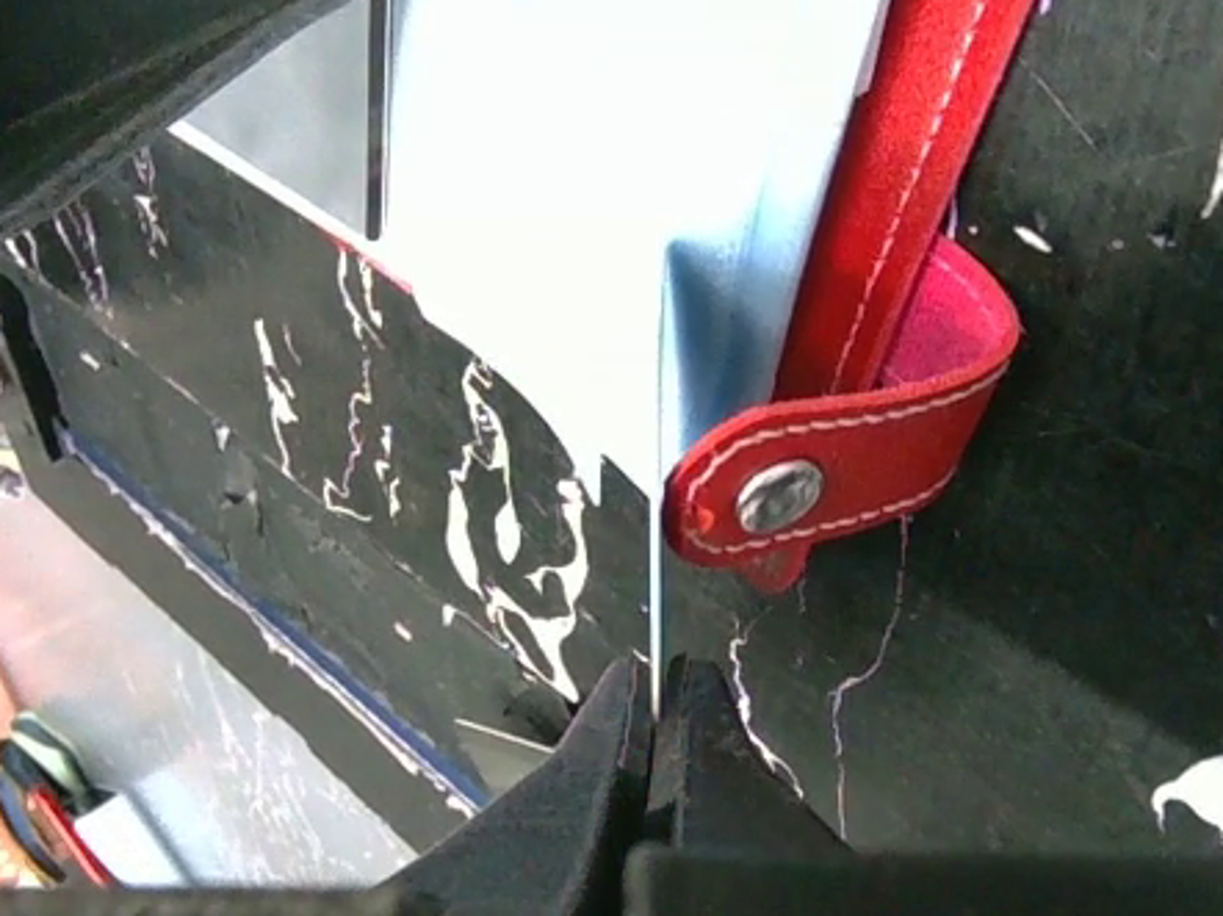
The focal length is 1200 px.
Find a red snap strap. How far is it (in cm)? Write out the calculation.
Position in the image: (850, 458)
Opposite edges: (703, 563), (1014, 306)
Span in pixels = √((1014 − 703)² + (563 − 306)²) = 403 px
True span ≈ 4.4 cm
Distance = focal length × true span / span in pixels = 1200 × 4.4 / 403 = 13.1 cm
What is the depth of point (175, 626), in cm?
42.6
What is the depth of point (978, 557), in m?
0.154
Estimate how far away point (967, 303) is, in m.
0.134
